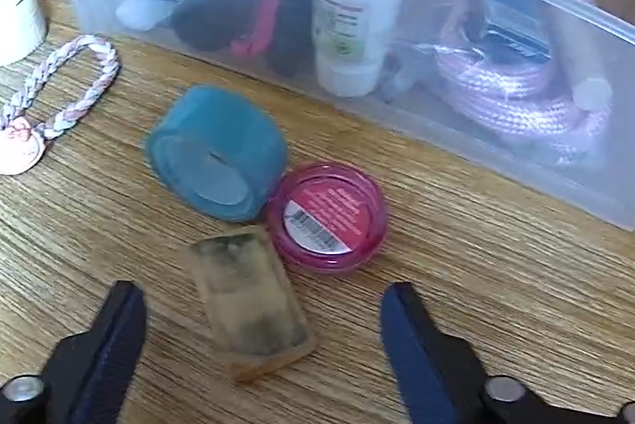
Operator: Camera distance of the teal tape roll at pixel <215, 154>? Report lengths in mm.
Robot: Estimated at 127 millimetres.
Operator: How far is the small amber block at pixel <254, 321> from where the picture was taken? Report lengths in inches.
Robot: Estimated at 4.7 inches.
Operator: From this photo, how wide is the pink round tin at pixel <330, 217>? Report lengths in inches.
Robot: Looks like 1.4 inches.
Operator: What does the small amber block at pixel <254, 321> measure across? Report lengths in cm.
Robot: Best guess: 2.4 centimetres.
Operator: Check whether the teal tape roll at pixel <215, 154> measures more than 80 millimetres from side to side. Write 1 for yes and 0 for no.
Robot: 0
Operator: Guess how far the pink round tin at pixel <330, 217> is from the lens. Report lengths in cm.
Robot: It's about 13.9 centimetres away.
